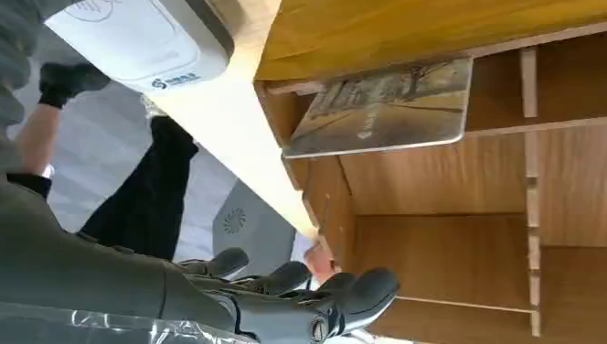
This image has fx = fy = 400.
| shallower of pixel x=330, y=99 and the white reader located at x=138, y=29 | Pixel x=330, y=99. |
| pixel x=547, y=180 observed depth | 20 cm. |
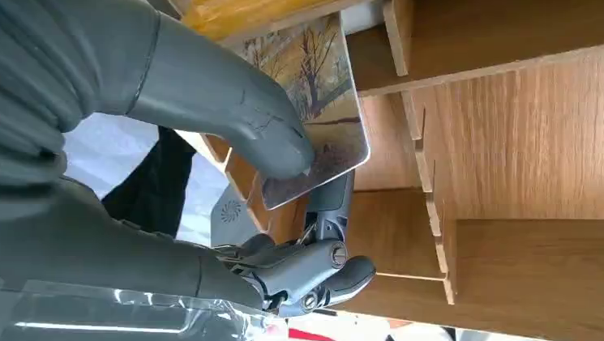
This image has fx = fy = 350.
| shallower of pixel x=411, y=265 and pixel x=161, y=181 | Pixel x=411, y=265. |
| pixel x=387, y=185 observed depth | 24 cm. |
